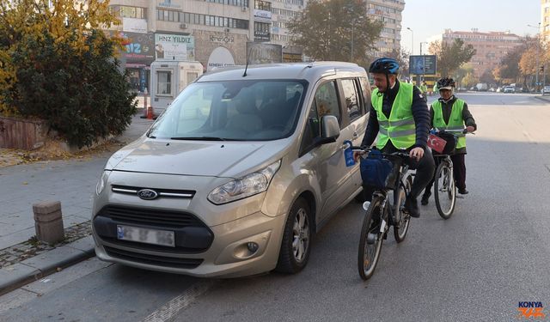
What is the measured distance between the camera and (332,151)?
5.07 metres

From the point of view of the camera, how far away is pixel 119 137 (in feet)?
42.0

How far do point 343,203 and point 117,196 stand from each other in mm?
2664

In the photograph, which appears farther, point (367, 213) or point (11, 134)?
point (11, 134)

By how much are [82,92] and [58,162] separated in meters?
1.54

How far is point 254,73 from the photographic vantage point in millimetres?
5289

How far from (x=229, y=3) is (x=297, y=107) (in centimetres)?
7218

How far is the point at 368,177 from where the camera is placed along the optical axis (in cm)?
442

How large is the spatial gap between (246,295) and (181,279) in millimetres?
698

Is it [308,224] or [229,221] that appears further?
[308,224]

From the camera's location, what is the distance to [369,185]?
4.43 m

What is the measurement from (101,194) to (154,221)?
61 cm

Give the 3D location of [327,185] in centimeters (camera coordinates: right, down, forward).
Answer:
(53, 25, 495)

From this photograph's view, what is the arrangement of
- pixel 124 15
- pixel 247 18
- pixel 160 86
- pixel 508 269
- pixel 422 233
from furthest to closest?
pixel 247 18, pixel 124 15, pixel 160 86, pixel 422 233, pixel 508 269

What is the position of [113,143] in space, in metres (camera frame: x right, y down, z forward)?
(-3.90, -0.42, 11.88)

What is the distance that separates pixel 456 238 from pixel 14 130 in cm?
899

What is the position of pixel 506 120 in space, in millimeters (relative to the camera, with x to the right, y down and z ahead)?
(10174, -1774, 21531)

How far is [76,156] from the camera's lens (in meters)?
10.2

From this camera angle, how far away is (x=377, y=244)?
14.6 ft

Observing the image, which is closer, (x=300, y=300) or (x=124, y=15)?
(x=300, y=300)

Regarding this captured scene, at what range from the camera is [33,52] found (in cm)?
973

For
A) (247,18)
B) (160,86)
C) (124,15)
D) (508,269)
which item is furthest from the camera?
(247,18)

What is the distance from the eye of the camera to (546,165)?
392 inches
